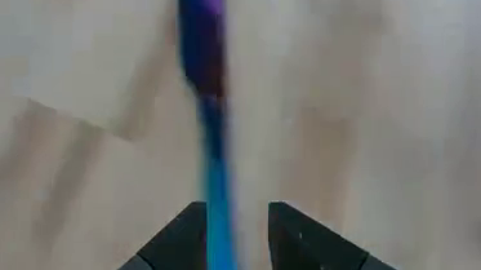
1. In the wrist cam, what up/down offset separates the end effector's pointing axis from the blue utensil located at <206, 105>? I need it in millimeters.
In the gripper's frame, the blue utensil located at <206, 105> sits relative to its pointing line, up or down, at 7 millimeters up.
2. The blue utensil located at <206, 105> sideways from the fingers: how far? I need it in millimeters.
The TCP must translate sideways to align with the blue utensil located at <206, 105>, by 7 millimeters left.
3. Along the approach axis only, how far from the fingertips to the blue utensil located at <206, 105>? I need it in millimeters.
In the gripper's forward direction, the gap from the tips to the blue utensil located at <206, 105> measures 92 millimeters.
